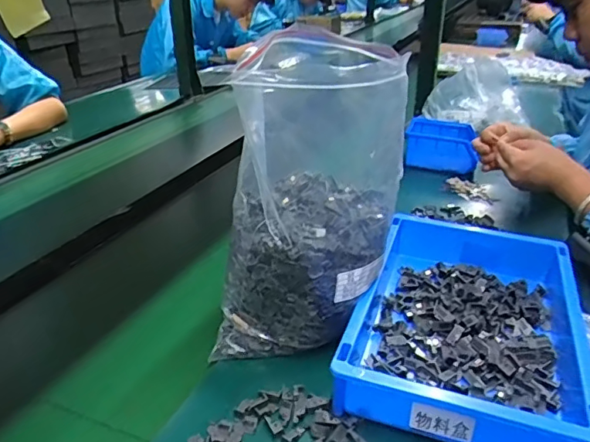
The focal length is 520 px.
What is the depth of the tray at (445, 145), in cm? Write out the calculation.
Endpoints: (404, 156), (477, 156)
Real size ≈ 14.2 cm
Size in pixels = 477 - 404 = 73 px
Distance from the camera = focal length · real size / size in pixels = 520 · 14.2 / 73 = 101.2 cm
